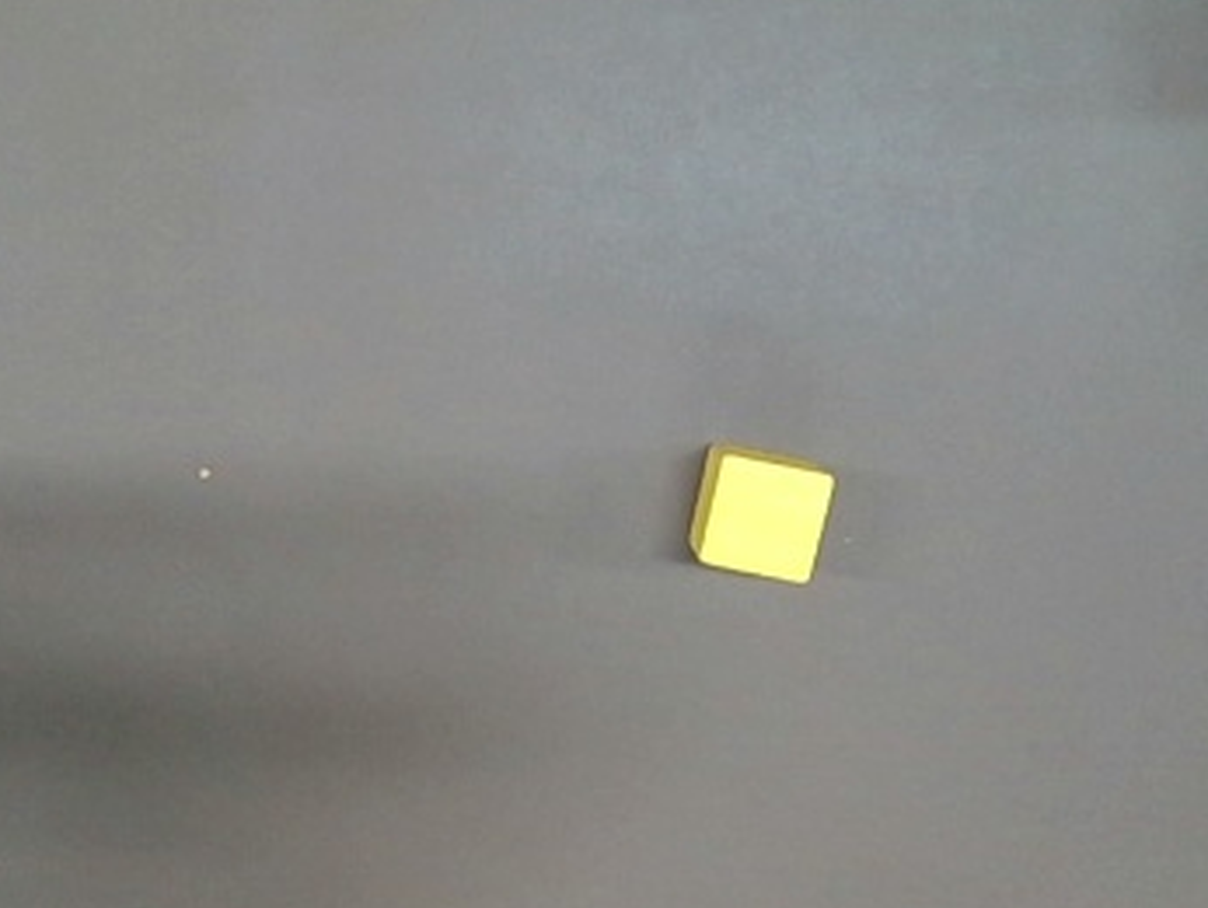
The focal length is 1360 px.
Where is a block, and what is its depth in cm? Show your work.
Position in the image: (762, 504)
Opposite edges: (700, 501), (823, 526)
Span in pixels = √((823 − 700)² + (526 − 501)²) = 126 px
Real span ≈ 5.4 cm
Depth = focal length × real span / span in pixels = 1360 × 5.4 / 126 = 58.3 cm
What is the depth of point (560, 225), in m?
0.611
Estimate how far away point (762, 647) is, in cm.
65.4
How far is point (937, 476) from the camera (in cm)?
63.2
